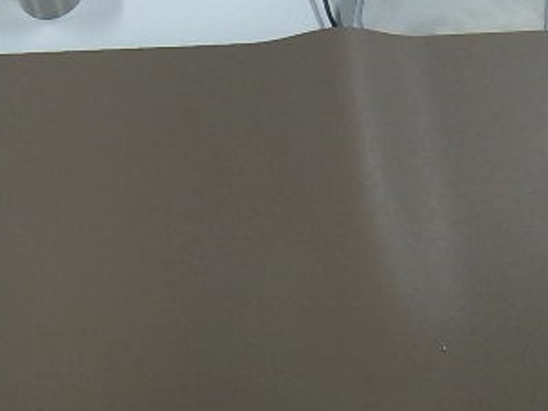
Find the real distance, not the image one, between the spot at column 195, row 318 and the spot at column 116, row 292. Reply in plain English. Close to 1.9 inches.
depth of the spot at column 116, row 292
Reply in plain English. I'd say 18.8 inches.
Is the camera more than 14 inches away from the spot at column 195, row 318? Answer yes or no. yes
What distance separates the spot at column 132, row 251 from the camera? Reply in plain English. The depth is 19.4 inches.
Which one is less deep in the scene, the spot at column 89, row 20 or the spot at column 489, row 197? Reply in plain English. The spot at column 489, row 197 is nearer.
